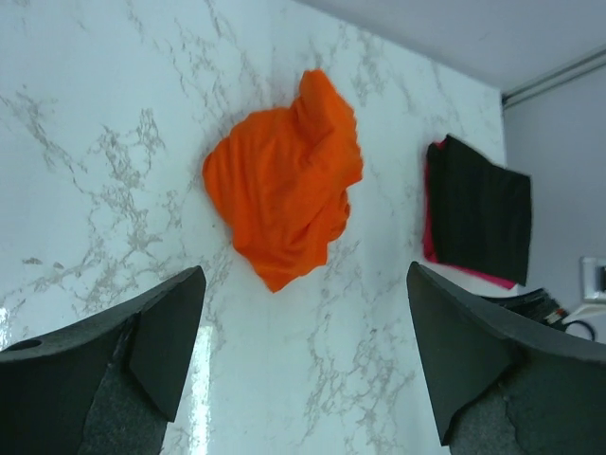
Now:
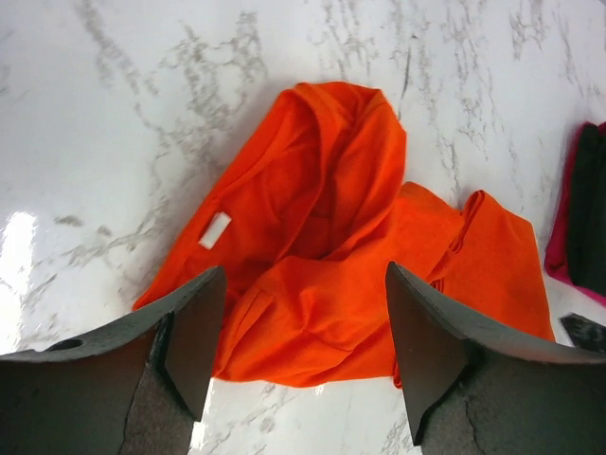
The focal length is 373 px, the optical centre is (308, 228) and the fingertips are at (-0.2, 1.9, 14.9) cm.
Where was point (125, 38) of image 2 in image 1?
[61, 138]
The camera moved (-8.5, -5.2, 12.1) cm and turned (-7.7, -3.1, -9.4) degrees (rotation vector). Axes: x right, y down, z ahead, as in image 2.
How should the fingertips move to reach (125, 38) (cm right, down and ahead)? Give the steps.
In image 1: (61, 138)
Lens distortion: small, but the point shifts too little to triangulate reliably
Depth by eye ≈ 23.7 cm
Right of the camera ≈ -11.8 cm
Down from the camera ≈ -12.3 cm
Offset = (right, down, depth) − fingertips = (-11.8, -12.3, 23.7) − (-0.2, 1.9, 14.9) = (-11.6, -14.2, 8.8) cm
Between the fingers? no
